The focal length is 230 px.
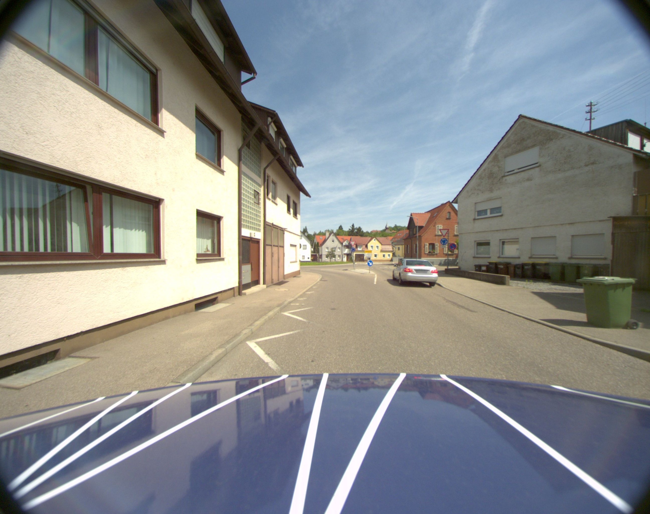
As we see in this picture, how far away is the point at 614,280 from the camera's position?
10.5 metres

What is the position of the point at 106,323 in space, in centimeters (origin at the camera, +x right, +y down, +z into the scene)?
(-367, 107, 382)

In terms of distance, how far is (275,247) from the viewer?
1238 cm

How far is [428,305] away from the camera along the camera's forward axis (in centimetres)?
851

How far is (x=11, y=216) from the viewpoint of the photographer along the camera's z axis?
2.96 meters

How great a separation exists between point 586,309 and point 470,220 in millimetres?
15317

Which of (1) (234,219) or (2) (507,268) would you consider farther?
(2) (507,268)

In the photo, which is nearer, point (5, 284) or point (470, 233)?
point (5, 284)

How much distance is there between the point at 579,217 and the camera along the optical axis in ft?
41.4

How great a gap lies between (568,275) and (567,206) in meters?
3.95

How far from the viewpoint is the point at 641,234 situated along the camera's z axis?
9.84 metres

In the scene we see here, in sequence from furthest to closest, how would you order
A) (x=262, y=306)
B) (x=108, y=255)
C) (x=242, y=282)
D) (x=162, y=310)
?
(x=242, y=282) → (x=262, y=306) → (x=162, y=310) → (x=108, y=255)

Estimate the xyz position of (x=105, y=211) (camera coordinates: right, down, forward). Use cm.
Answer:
(-406, -87, 421)

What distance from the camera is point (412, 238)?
39.4 m

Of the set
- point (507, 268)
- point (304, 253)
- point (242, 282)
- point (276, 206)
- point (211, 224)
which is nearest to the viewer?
point (211, 224)

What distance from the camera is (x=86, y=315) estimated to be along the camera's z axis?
11.6ft

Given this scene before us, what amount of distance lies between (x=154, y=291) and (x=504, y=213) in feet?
66.3

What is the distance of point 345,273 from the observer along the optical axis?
2684cm

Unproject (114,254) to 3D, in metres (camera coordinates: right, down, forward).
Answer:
(-4.03, -0.09, 4.34)

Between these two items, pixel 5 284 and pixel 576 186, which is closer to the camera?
pixel 5 284

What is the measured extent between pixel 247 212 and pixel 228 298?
3490 millimetres

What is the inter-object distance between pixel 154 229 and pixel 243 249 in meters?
4.17

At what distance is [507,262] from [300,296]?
604 inches
